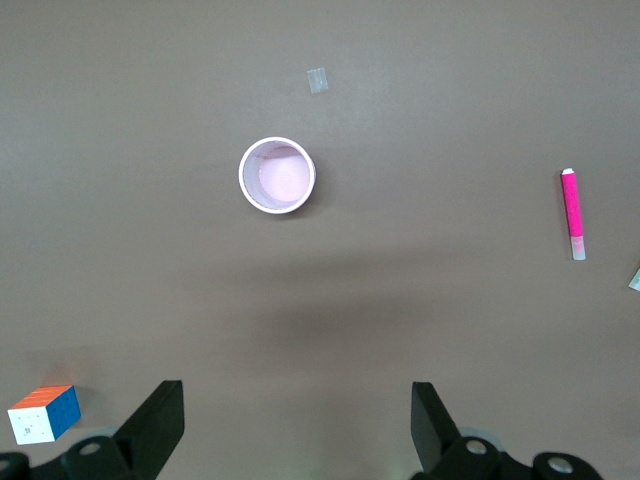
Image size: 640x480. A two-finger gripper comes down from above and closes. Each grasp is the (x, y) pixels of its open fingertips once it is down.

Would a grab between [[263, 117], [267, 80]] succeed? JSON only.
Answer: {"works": false, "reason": "misses"}

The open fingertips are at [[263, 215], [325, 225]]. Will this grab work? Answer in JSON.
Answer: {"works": false, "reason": "slips"}

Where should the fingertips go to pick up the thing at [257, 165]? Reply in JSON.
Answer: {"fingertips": [[267, 169], [331, 176]]}

